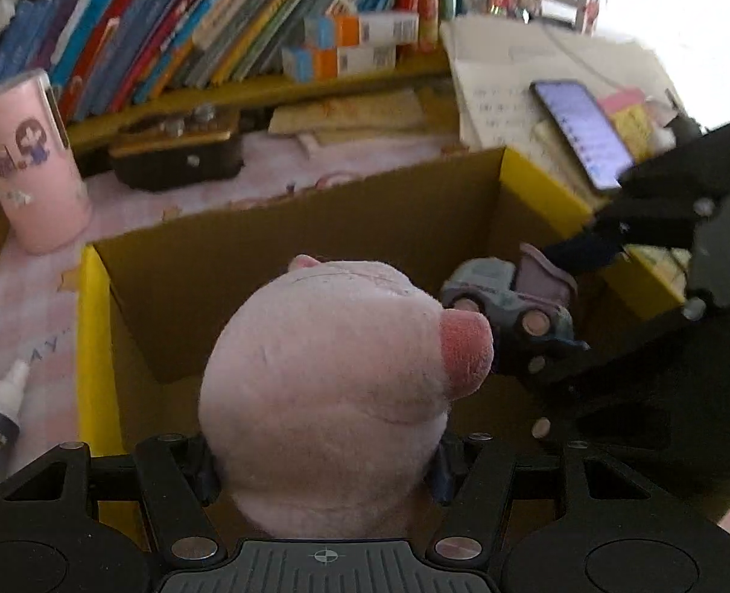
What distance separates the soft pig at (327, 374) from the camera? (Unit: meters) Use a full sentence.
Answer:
Along the camera's viewing axis, the soft pig at (327, 374) is 0.094 m out.
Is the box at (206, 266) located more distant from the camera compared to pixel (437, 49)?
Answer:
nope
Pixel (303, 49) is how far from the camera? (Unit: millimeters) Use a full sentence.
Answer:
The z-distance from the camera to pixel (303, 49) is 520 mm.
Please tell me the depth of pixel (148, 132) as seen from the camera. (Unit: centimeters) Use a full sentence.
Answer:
In this image, the depth of pixel (148, 132) is roughly 39.8 cm.
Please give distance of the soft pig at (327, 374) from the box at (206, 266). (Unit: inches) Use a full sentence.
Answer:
The straight-line distance between the soft pig at (327, 374) and the box at (206, 266) is 5.7 in.
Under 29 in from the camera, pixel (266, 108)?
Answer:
yep
